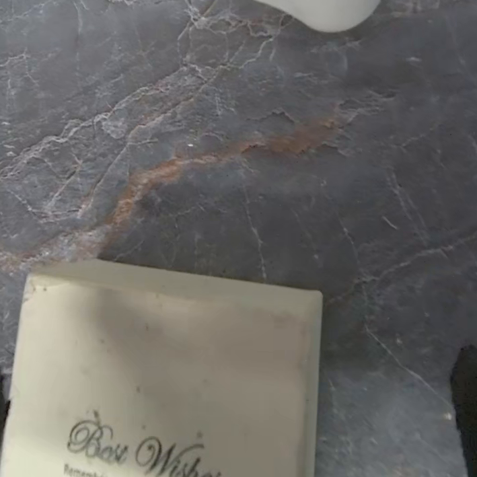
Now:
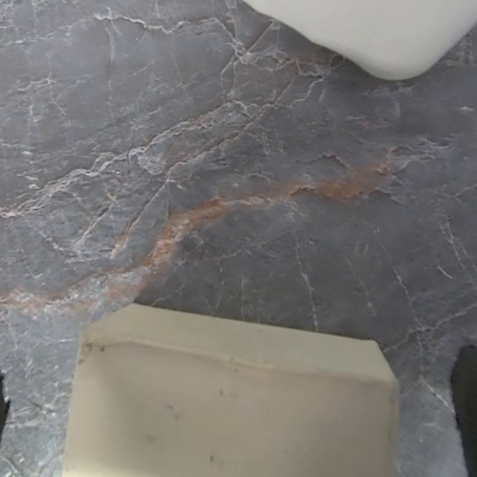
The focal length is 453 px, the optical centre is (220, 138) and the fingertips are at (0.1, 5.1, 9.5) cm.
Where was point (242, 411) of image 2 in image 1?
[166, 345]
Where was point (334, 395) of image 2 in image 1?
[249, 328]
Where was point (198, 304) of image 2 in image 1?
[156, 259]
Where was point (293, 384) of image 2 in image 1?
[212, 318]
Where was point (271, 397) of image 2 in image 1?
[192, 331]
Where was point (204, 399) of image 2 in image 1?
[132, 334]
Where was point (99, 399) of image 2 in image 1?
[40, 335]
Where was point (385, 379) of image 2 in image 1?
[298, 314]
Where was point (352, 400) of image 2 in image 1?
[266, 333]
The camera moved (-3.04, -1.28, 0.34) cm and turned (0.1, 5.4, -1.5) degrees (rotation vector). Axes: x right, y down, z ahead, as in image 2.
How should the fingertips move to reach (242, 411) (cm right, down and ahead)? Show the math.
Same point in image 1: (166, 345)
Lens distortion: small
Corrected for the turn = (166, 345) rotated by (-0.1, -5.4, 1.5) degrees = (116, 347)
Shift in x = 116 − 242 = -126 px
Pixels from centre = 116 − 220 = -104 px
Depth = (focal length × move right − pixels from centre × move ahead) ÷ shift = (453 × (-3.04) − (-104) × 0.34) ÷ (-126) = (-1377.12 − (-35.36)) ÷ (-126) = -1341.76 ÷ (-126) = 10.6 cm
Right of the camera ≈ 0.5 cm
Down from the camera ≈ 6.0 cm
From the fingertips = (right, down, depth) − fingertips = (0.5, 6.0, 10.6) − (0.1, 5.1, 9.5) = (0.4, 0.9, 1.1) cm
Would closing now pinch that exact spot? maybe
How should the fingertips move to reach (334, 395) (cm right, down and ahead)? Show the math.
Same point in image 1: (249, 328)
Lens distortion: small
Corrected for the turn = (249, 328) rotated by (-0.1, -5.4, 1.5) degrees = (201, 329)
Shift in x = 201 − 334 = -133 px
Pixels from centre = 201 − 220 = -19 px
Depth = (focal length × move right − pixels from centre × move ahead) ÷ shift = (453 × (-3.04) − (-19) × 0.34) ÷ (-133) = (-1377.12 − (-6.46)) ÷ (-133) = -1370.66 ÷ (-133) = 10.3 cm
Right of the camera ≈ 2.6 cm
Down from the camera ≈ 5.5 cm
From the fingertips = (right, down, depth) − fingertips = (2.6, 5.5, 10.3) − (0.1, 5.1, 9.5) = (2.5, 0.4, 0.8) cm
Would closing now pinch that exact spot? maybe
